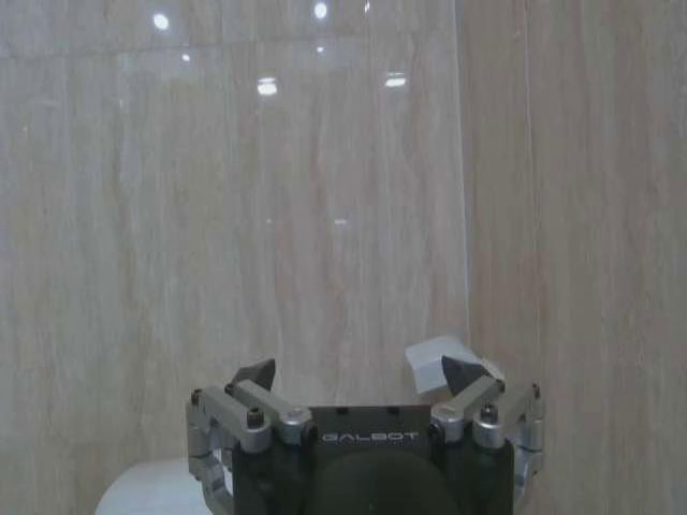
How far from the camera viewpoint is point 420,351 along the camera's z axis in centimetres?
63.2

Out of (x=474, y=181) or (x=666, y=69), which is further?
(x=474, y=181)

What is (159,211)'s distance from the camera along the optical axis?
0.696m

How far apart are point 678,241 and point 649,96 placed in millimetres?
97

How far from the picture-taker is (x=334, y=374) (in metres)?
0.715

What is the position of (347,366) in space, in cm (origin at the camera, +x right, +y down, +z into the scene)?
(0.6, 15.7, 71.5)

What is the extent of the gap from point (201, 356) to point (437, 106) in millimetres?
614

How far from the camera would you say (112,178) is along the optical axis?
2.269 feet

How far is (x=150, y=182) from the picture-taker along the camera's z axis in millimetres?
694

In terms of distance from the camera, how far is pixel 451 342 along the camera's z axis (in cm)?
65.7

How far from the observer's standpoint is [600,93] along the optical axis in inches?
13.49

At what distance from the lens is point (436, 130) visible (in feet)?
2.292

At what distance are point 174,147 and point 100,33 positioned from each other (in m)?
0.221

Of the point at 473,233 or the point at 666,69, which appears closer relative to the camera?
the point at 666,69

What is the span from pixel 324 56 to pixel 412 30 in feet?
0.594

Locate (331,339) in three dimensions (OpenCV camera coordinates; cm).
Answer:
(-2.7, 11.5, 71.3)

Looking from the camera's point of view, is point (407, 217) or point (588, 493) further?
point (407, 217)

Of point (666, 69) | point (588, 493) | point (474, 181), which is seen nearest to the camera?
point (666, 69)

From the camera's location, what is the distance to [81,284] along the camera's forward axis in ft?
2.294

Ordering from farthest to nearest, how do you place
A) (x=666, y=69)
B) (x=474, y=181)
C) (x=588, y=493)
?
(x=474, y=181) > (x=588, y=493) > (x=666, y=69)

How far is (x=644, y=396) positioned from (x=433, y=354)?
0.316 meters

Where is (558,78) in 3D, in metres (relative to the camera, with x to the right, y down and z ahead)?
(0.252, -0.164, 0.403)

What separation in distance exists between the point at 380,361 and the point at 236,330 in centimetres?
29.8
